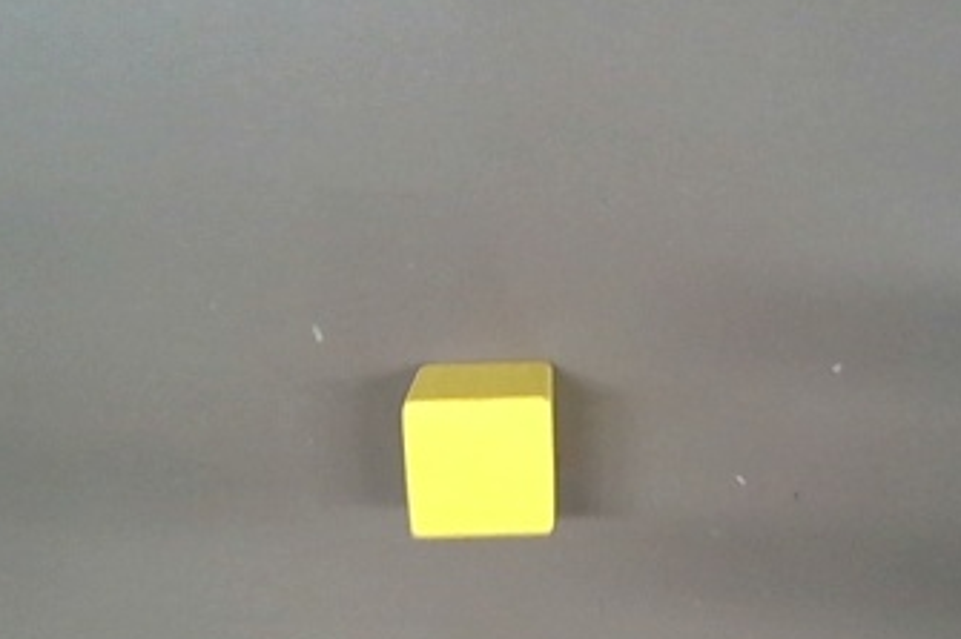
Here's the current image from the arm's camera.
Prompt: If I'm looking through this camera, how far away is the yellow block? Tell me briefly.
Response: About 0.370 m.

Prompt: Quick check: width of the yellow block? Tell me briefly.
Response: About 0.049 m, judging by the image.

